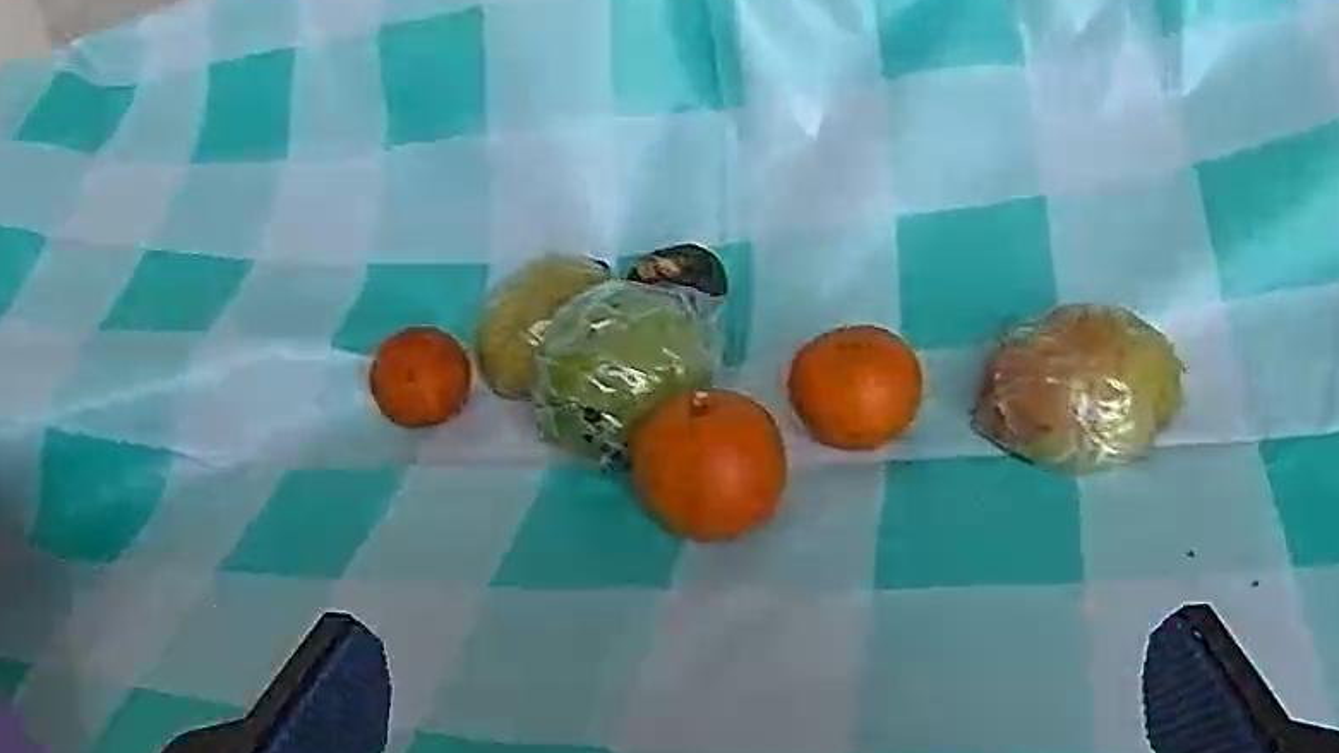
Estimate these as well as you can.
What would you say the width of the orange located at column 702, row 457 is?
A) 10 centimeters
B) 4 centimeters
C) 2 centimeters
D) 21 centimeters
B

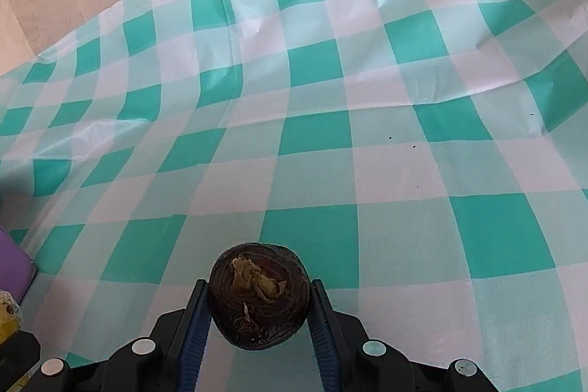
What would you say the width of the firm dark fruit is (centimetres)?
4 centimeters

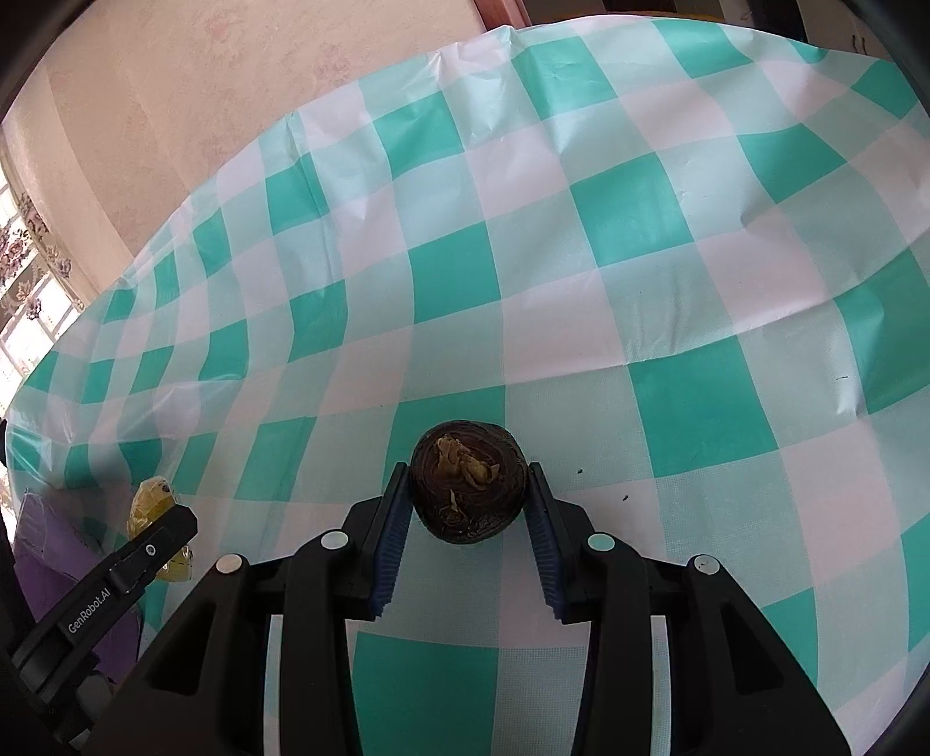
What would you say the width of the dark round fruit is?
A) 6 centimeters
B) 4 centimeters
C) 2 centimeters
B

